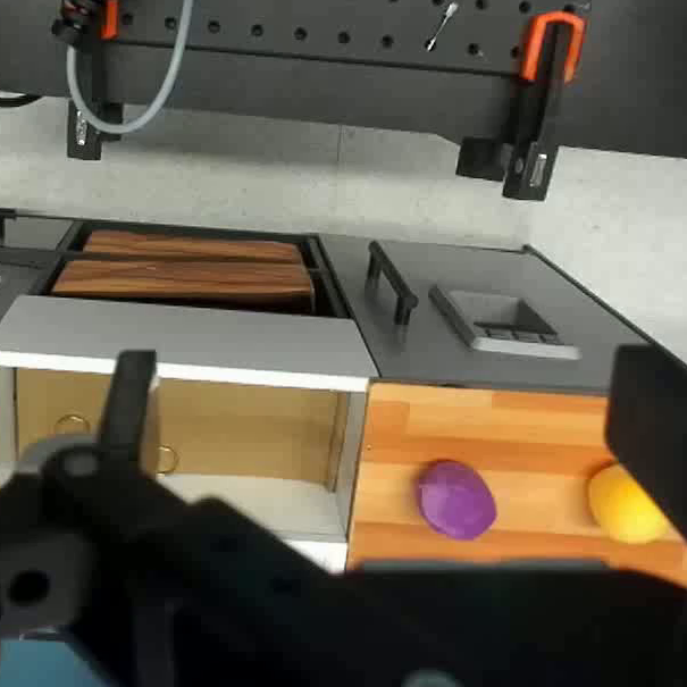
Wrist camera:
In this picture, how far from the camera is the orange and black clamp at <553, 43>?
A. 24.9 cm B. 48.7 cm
B.

